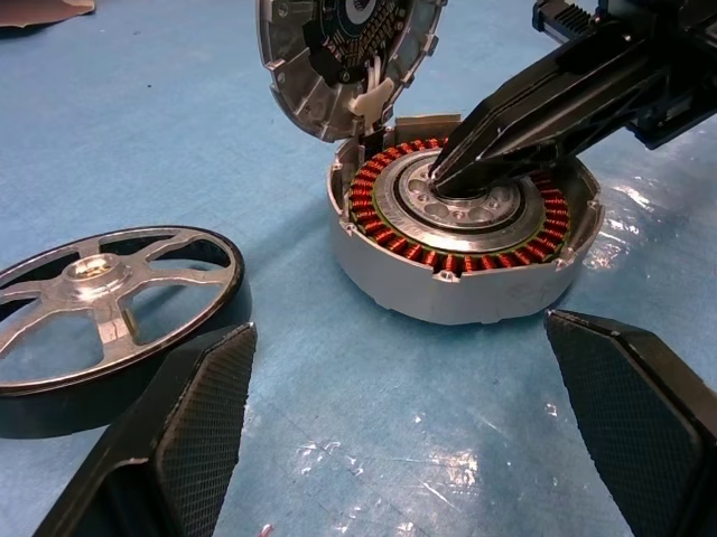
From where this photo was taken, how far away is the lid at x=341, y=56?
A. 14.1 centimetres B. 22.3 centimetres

A

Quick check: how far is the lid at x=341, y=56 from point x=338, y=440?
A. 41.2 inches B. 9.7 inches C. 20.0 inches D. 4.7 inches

D

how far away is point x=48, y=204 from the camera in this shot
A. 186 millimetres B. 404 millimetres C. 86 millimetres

A

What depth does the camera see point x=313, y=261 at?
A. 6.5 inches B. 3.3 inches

A

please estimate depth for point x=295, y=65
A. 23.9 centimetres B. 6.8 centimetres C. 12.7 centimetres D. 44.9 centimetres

C

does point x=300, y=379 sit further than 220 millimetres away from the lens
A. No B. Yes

A

